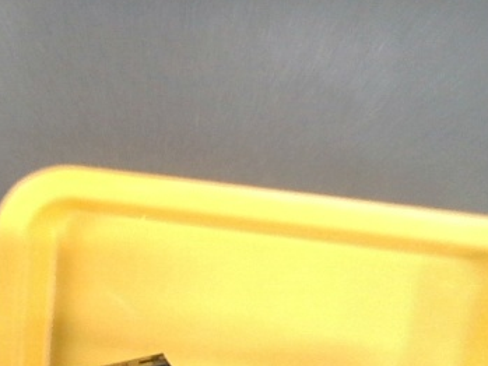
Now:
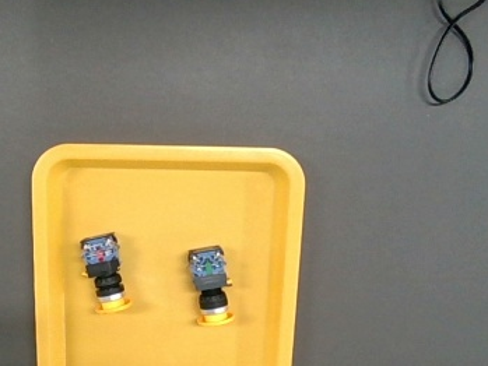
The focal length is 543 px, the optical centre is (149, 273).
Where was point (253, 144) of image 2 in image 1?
[452, 202]
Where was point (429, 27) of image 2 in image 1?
out of view
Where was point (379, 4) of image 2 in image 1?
out of view
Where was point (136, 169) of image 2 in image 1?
[207, 227]
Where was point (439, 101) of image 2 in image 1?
out of view
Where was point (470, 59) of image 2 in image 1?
out of view
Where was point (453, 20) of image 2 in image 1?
out of view
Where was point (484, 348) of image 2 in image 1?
out of view
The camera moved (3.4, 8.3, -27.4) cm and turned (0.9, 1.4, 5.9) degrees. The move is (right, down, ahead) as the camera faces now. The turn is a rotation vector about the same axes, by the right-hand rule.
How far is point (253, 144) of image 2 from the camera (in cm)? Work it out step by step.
Same point in image 1: (452, 202)
Lens distortion: small
Without the rotation = (452, 202) rotated by (-0.9, -1.4, -5.9) degrees = (426, 182)
Disparity in x = 426 − 253 = 173 px
Pixels from centre = 426 − 149 = 277 px
Depth = (focal length × move right − pixels from centre × move ahead) / disparity = (543 × 3.4 − 277 × (-27.4)) / 173 = (1846.2 − (-7589.8)) / 173 = 9436 / 173 = 54.5 cm
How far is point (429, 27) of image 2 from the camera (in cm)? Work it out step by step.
Same point in image 1: out of view, so can't triangulate
Depth ≈ 51.3 cm
